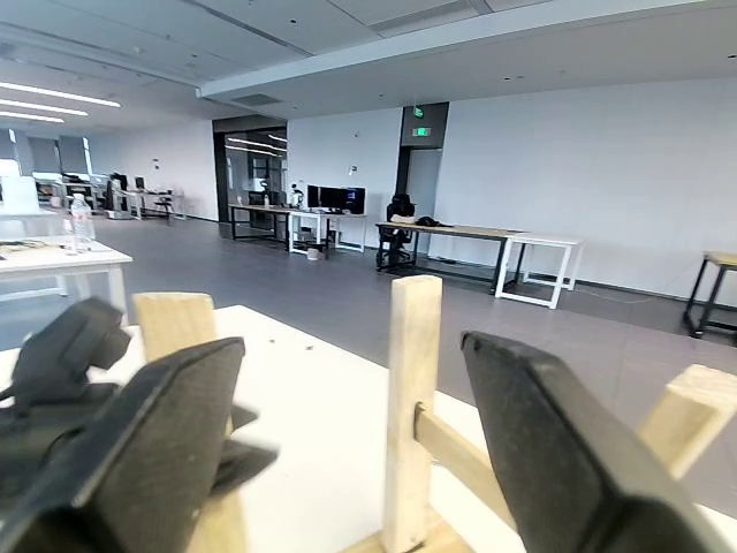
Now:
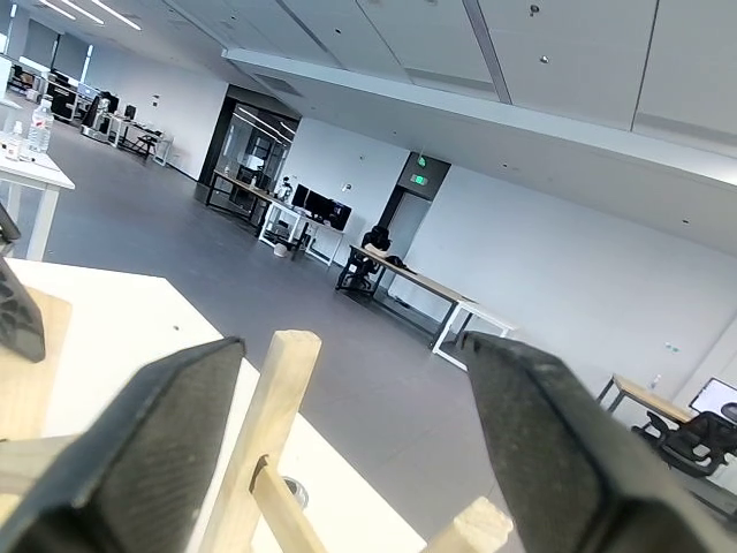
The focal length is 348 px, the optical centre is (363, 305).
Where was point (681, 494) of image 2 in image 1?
on the gripper
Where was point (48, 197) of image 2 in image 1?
[114, 275]
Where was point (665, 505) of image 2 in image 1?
on the gripper
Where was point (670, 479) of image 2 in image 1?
on the gripper
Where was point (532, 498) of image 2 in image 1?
on the gripper
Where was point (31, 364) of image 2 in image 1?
hidden
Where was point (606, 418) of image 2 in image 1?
on the gripper
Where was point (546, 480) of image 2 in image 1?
on the gripper
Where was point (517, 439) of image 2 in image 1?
on the gripper
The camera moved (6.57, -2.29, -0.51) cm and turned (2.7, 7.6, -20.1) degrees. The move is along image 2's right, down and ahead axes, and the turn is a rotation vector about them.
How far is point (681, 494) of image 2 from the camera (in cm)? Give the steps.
Match in image 1: it moves with the camera, so can't triangulate
Estimated depth ≈ 4.9 cm
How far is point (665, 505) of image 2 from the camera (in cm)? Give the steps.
Match in image 1: it moves with the camera, so can't triangulate
Estimated depth ≈ 4.8 cm
